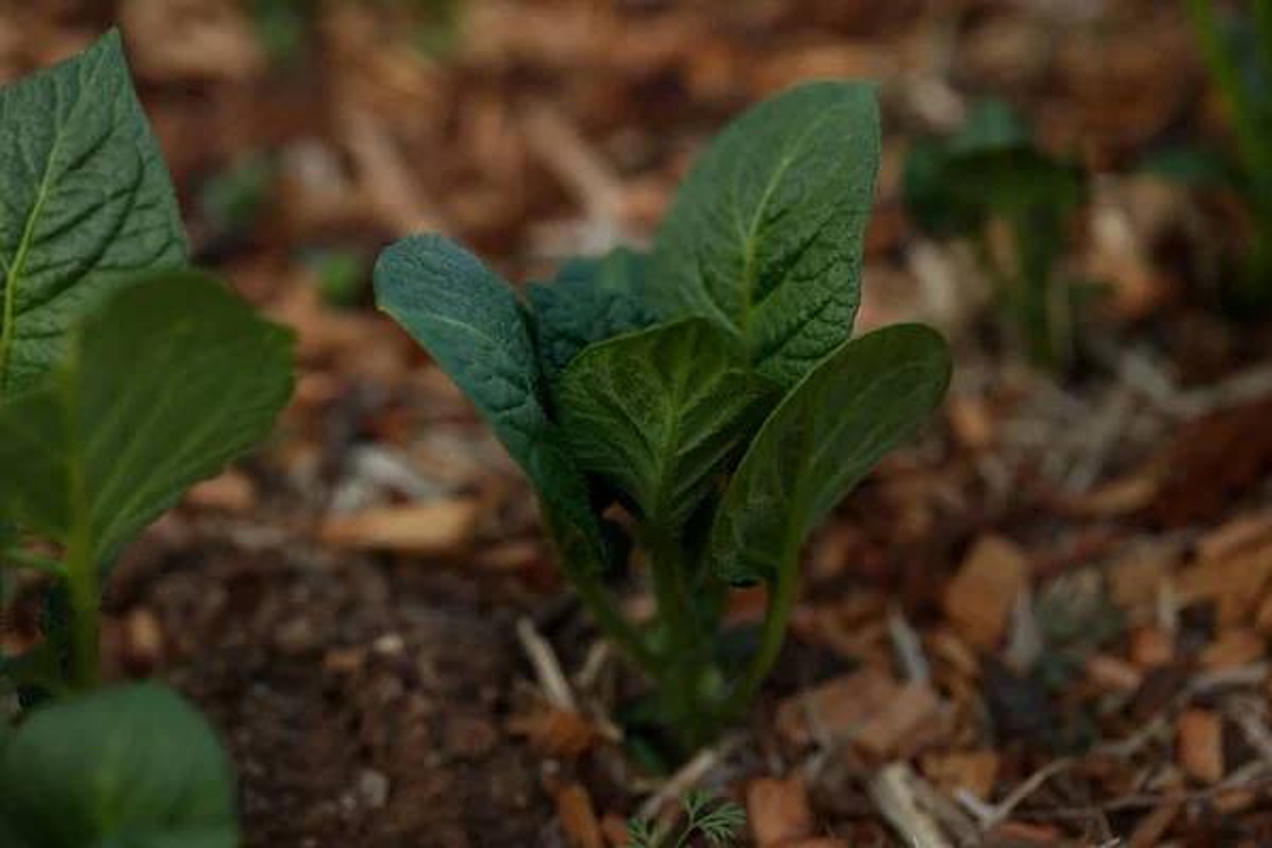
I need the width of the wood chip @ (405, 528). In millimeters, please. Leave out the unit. 10
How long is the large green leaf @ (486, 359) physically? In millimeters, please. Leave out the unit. 63
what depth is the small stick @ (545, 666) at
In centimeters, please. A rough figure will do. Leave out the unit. 46
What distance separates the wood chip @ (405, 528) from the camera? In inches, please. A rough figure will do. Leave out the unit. 20
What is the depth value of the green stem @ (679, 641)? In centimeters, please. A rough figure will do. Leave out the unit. 42
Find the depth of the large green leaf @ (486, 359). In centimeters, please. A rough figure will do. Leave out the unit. 36
